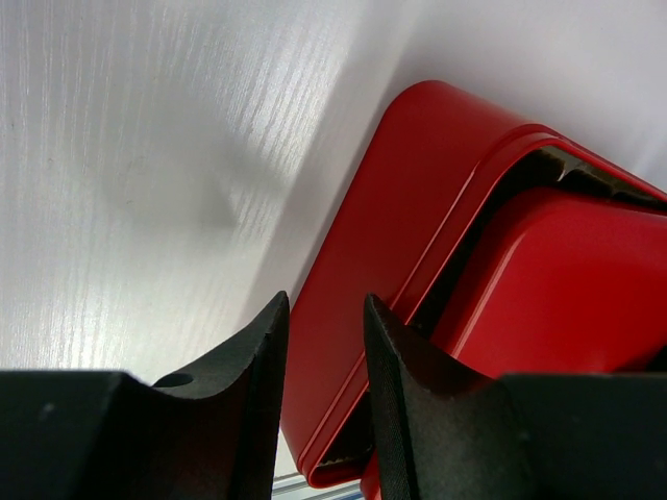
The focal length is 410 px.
is the point at (x=130, y=285) closer than 10 centimeters to the camera
no
please estimate depth for the point at (x=250, y=131)
13.9 centimeters
Tell me which of the point at (x=447, y=41) and the point at (x=559, y=314) is more distant from the lens.
the point at (x=559, y=314)
What's the camera's distance to the point at (x=8, y=211)?
12.0 centimeters
